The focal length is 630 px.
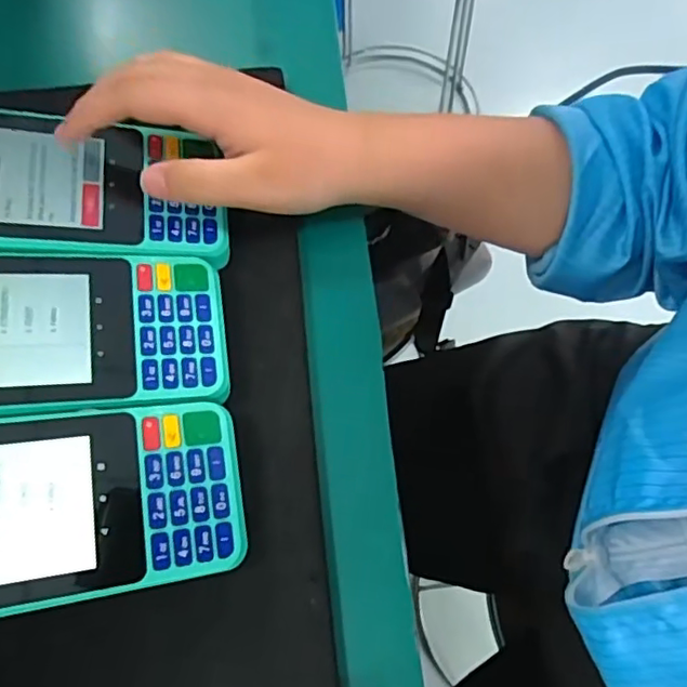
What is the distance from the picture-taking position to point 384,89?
1.578 m

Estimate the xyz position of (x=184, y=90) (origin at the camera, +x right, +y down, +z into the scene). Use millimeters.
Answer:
(-71, -114, 290)

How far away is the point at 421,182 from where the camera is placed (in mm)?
342

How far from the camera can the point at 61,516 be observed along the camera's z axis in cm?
24.8

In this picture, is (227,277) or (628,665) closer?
(628,665)

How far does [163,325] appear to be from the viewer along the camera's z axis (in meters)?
0.291

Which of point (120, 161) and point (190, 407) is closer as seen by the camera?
point (190, 407)

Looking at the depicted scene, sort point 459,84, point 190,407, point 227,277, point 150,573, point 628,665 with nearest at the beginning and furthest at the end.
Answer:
point 628,665, point 150,573, point 190,407, point 227,277, point 459,84

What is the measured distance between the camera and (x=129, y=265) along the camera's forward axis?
0.979 feet

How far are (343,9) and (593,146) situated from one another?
126.7 centimetres

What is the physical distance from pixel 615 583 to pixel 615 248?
0.601ft

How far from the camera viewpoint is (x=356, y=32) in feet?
4.928

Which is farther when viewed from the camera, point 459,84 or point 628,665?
point 459,84

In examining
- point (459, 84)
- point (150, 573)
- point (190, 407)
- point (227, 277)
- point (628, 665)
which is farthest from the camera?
point (459, 84)

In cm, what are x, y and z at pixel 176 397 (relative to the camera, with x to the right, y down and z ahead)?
(-7.3, 2.4, 28.0)

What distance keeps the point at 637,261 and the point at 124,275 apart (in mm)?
291

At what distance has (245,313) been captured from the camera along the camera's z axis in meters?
0.327

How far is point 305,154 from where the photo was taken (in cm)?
30.3

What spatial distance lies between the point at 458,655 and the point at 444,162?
78.8 centimetres

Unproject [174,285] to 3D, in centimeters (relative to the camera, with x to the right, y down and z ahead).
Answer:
(-7.9, -2.7, 30.0)

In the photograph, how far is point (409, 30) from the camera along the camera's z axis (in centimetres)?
148.4

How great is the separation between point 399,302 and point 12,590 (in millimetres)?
474

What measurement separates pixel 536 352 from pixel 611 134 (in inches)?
6.88
